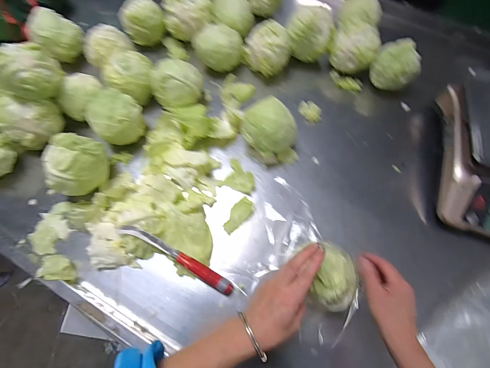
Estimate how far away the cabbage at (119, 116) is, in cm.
56.1
